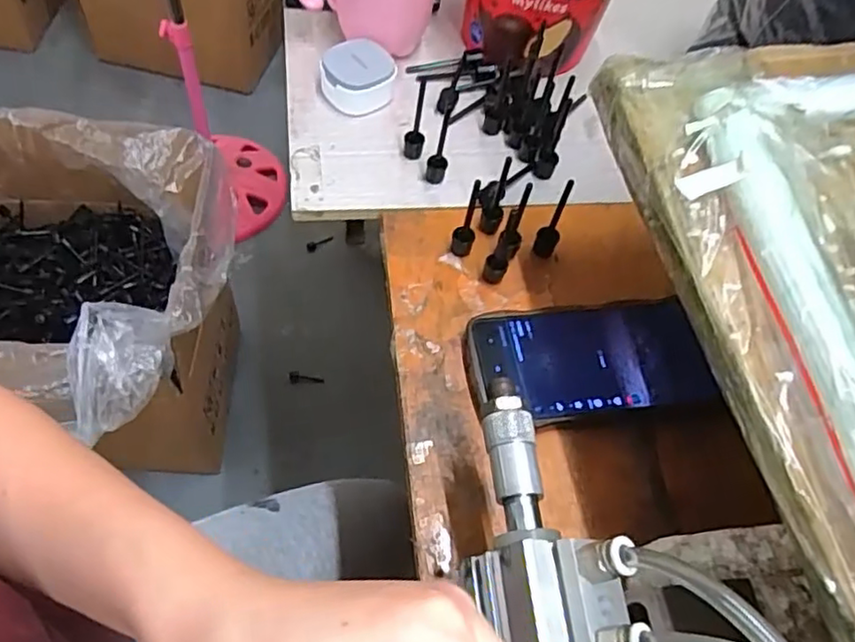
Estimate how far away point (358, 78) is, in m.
0.476
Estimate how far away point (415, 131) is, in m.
0.448
